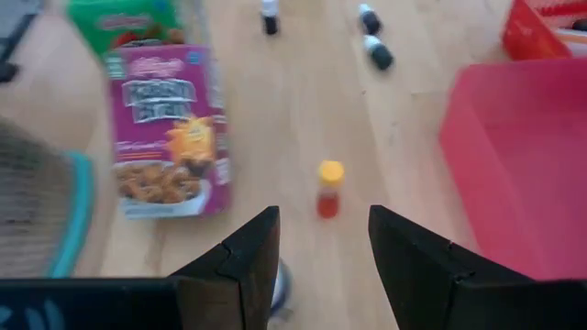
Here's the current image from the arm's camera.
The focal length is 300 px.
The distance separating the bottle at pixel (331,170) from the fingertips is 9 cm.
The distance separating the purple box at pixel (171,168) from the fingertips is 15 cm.
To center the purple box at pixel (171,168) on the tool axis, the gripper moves 10 cm to the left and 2 cm down.
